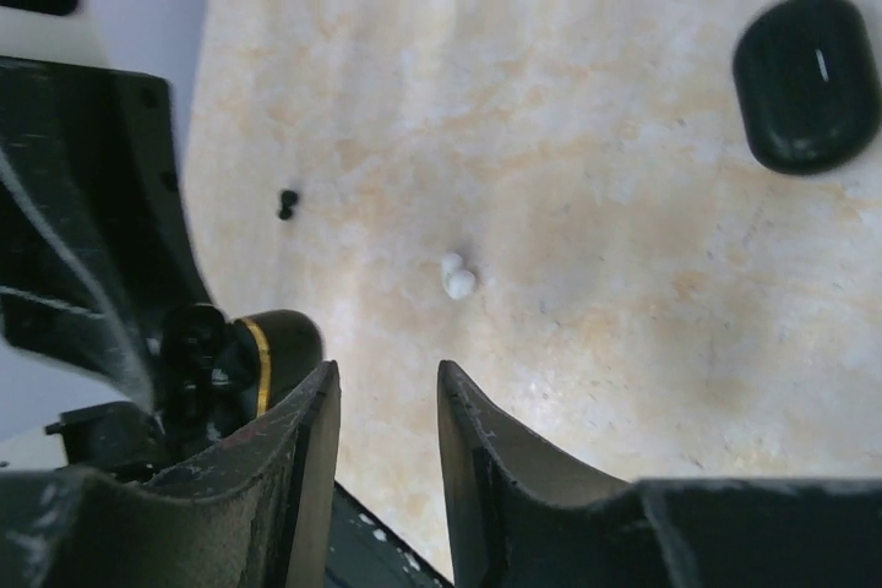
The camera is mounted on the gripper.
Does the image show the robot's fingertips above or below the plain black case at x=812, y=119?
Below
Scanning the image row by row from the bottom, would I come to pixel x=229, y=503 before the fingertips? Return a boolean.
True
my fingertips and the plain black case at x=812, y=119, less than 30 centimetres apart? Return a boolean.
True
